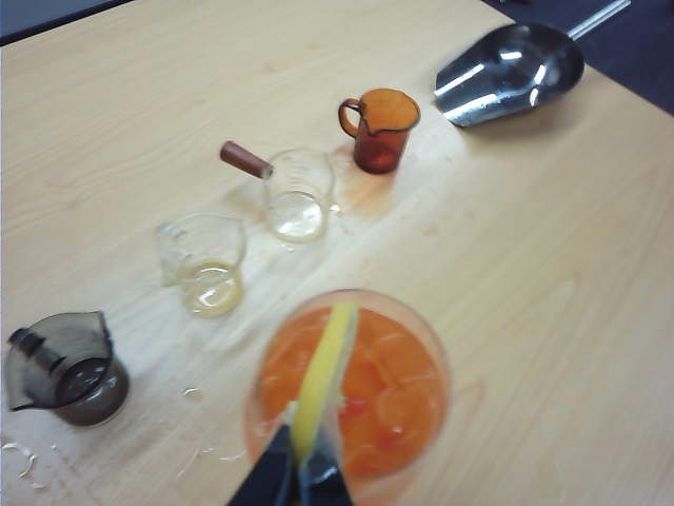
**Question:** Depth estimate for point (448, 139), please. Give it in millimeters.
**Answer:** roughly 522 millimeters

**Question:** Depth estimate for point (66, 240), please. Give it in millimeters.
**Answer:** roughly 392 millimeters

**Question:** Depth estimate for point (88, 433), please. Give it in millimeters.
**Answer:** roughly 317 millimeters

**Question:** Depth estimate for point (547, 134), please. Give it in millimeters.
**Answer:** roughly 548 millimeters

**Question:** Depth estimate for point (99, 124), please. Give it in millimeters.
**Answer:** roughly 465 millimeters

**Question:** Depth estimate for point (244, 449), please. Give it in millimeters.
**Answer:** roughly 325 millimeters

